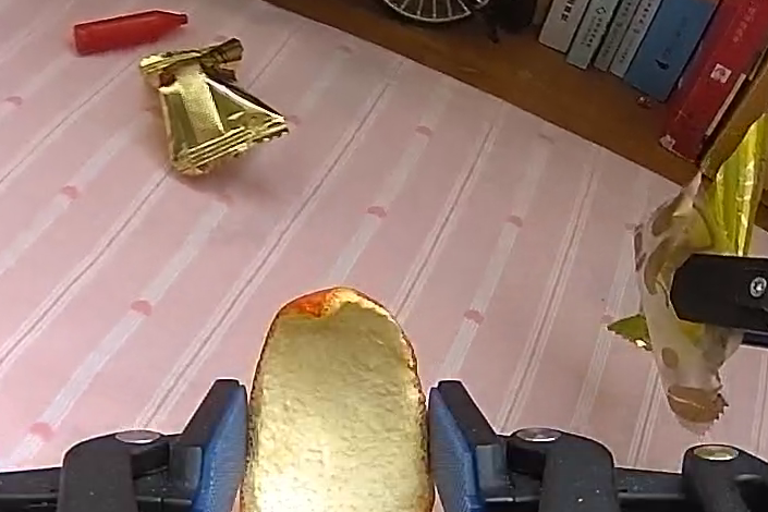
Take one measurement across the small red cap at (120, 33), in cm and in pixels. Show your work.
Actual span ≈ 4.7 cm
Opposite edges: (72, 42), (187, 21)
Span in the image = √((187 - 72)² + (42 - 21)²) = 117 px
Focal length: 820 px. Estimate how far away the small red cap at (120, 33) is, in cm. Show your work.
Depth = focal length × actual span / span in the image = 820 × 4.7 / 117 = 32.9 cm
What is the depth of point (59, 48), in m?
0.30
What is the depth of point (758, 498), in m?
0.09
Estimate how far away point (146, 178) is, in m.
0.27
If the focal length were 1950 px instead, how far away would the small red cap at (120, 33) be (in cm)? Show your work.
Depth = focal length × actual span / span in the image = 1950 × 4.7 / 117 = 78.3 cm
